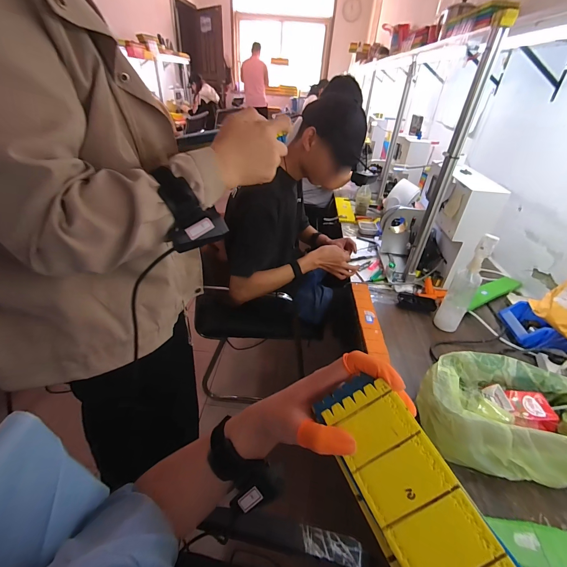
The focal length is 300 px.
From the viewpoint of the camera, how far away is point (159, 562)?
24.2 cm

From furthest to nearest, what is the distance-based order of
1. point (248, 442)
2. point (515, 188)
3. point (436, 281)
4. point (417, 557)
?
point (515, 188)
point (436, 281)
point (248, 442)
point (417, 557)

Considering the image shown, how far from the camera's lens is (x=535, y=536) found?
1.446 ft

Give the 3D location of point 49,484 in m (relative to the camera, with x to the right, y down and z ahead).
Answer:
(-0.253, 0.217, 0.320)

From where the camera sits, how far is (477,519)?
207mm

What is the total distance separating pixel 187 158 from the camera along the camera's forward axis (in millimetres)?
361

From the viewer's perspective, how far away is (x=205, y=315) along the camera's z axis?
1108 millimetres

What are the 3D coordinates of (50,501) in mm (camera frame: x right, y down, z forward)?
(-252, 236, 320)

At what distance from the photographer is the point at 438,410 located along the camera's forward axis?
538 mm

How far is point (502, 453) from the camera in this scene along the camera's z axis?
0.49 metres

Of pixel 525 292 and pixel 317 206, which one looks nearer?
pixel 525 292

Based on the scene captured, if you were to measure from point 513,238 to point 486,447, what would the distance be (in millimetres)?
875

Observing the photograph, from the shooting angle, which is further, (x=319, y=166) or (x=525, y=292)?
(x=525, y=292)

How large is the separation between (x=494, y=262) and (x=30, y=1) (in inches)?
54.59

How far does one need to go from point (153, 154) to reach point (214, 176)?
14.1cm

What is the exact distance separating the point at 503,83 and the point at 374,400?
158.5cm

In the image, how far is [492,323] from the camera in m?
0.86

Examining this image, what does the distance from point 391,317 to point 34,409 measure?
1.40 m

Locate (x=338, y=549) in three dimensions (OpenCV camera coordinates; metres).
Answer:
(0.085, 0.413, 0.458)

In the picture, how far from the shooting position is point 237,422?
337 millimetres

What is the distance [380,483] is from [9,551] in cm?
36.0

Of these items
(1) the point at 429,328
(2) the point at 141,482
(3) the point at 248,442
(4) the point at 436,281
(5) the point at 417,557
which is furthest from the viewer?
(4) the point at 436,281

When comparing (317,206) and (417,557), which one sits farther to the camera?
(317,206)
